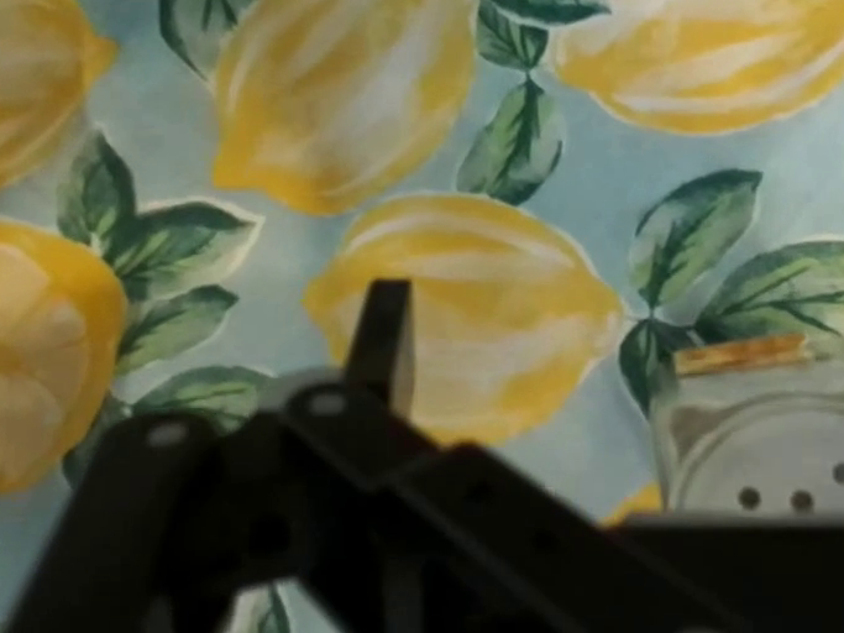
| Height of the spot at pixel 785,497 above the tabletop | 0.102 m |
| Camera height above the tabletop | 0.239 m |
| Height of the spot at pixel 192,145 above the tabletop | 0.000 m |
